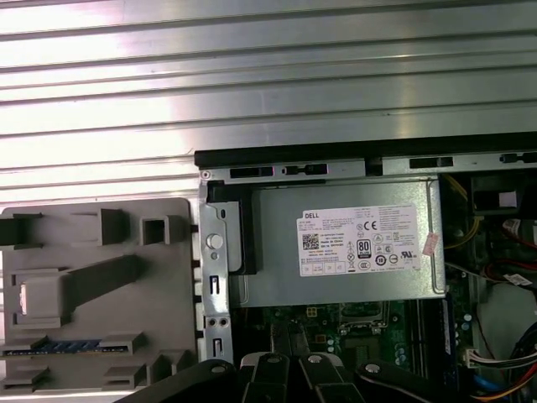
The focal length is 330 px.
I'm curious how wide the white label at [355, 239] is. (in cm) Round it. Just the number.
4

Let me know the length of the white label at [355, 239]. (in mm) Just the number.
77

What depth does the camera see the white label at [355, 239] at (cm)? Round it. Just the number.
21

